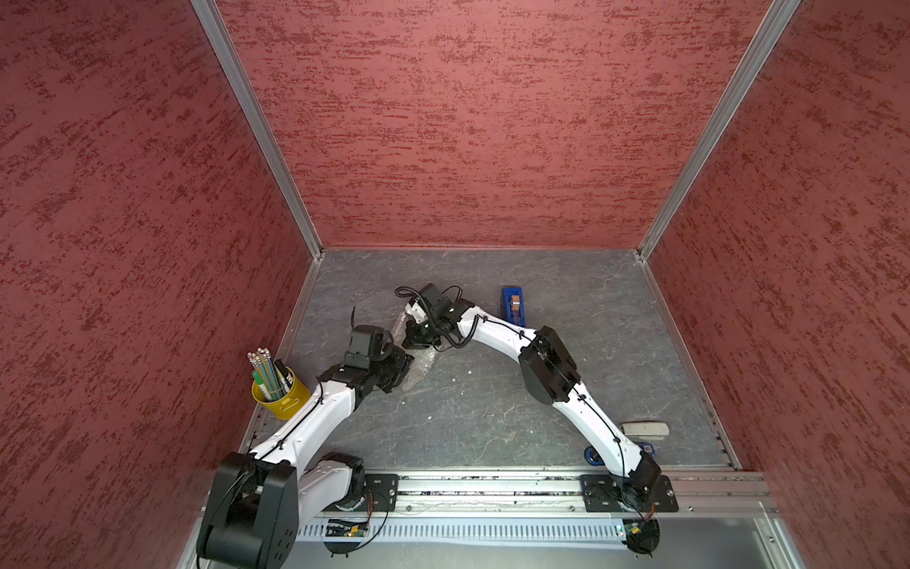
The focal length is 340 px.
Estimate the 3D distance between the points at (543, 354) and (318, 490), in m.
0.46
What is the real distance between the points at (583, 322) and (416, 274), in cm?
56.0
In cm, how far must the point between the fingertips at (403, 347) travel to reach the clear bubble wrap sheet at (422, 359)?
7.2
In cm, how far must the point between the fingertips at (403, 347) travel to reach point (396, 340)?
2.8
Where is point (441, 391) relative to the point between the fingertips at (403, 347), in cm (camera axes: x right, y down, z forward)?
11.3, 10.5, -6.2
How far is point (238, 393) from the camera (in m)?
0.85
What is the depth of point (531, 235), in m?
1.22
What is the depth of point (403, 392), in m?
0.89
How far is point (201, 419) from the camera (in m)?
0.73
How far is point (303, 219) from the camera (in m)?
1.14
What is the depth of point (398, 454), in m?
0.81
